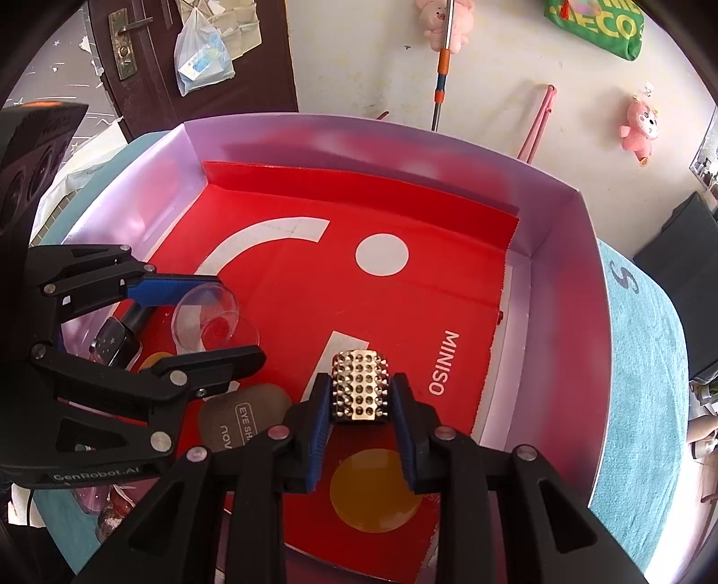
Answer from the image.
The tray located at (561,269) is at a depth of 12 cm.
The camera sees the studded gold block located at (361,388) at a depth of 11 cm.
In this image, the depth of the surface at (322,363) is roughly 14 cm.
Depth-wise, of the surface at (290,205) and the surface at (356,306), the nearer is the surface at (356,306).
Measured point to point, the tray located at (561,269) and the studded gold block located at (361,388) are 12 cm apart.
